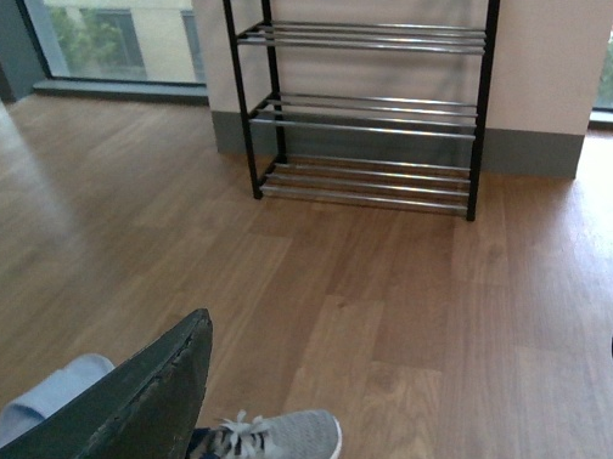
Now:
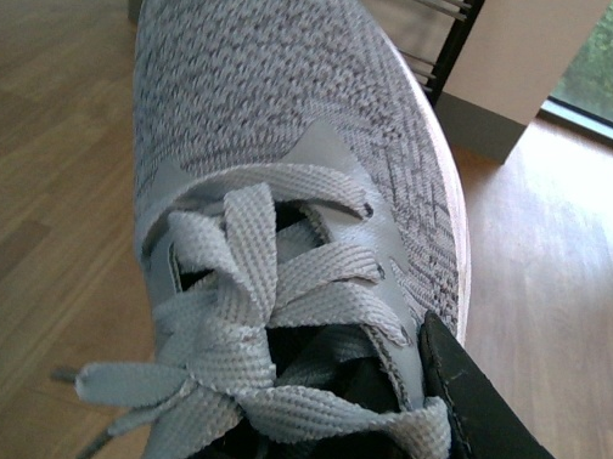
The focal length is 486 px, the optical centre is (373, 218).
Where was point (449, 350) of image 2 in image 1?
on the gripper
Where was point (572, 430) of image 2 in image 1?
out of view
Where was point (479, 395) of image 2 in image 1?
on the gripper
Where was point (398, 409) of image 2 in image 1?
on the gripper
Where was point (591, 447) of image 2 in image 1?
out of view
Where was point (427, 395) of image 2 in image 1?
on the gripper
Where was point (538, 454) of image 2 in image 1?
on the gripper
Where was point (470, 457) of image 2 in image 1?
on the gripper
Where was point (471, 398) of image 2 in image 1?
on the gripper
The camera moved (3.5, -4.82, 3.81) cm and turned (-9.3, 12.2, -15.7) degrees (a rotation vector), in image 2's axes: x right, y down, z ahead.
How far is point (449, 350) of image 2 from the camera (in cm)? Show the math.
Same point in image 1: it moves with the camera, so can't triangulate
Estimated depth ~ 7.8 cm
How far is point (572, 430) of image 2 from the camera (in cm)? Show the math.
Same point in image 1: out of view, so can't triangulate
Estimated depth ~ 72.5 cm
